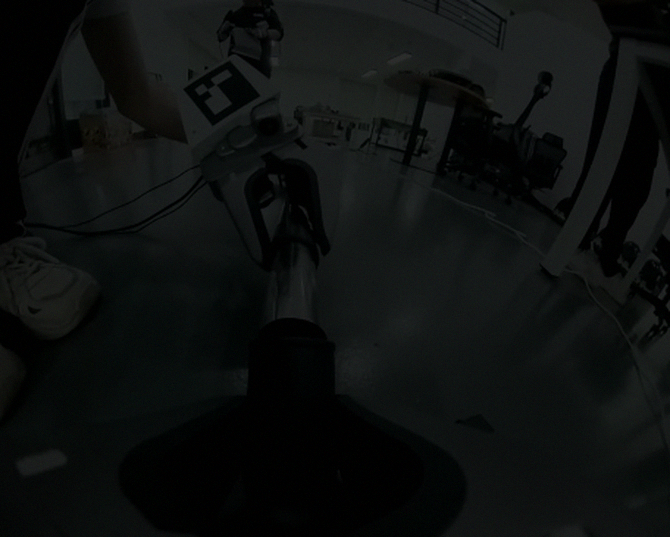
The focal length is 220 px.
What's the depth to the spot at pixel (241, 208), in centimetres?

about 18.8 centimeters

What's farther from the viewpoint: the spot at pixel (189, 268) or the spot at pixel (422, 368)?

the spot at pixel (189, 268)

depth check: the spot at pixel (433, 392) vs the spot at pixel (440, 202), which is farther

the spot at pixel (440, 202)

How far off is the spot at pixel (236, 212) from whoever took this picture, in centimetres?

about 18.8 centimeters

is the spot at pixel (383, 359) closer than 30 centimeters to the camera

yes

